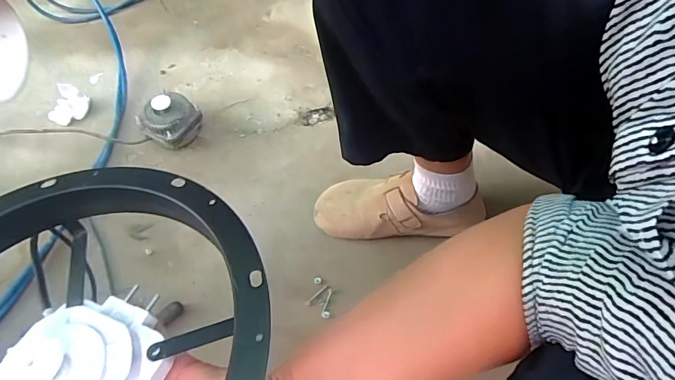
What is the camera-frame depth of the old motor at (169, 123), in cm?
72.0
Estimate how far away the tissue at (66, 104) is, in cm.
75.9
